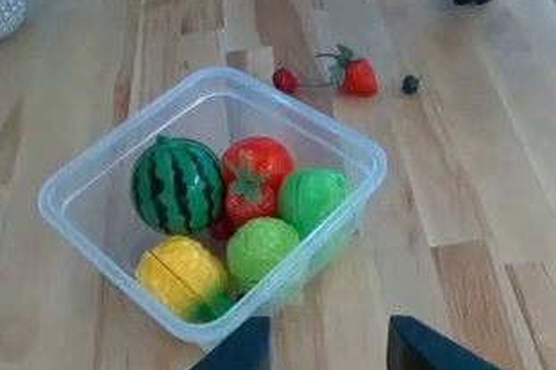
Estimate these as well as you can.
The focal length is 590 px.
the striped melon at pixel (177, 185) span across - 5.8 cm
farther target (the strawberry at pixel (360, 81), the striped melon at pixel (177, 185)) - the strawberry
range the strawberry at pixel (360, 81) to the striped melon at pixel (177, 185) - 20.7 cm
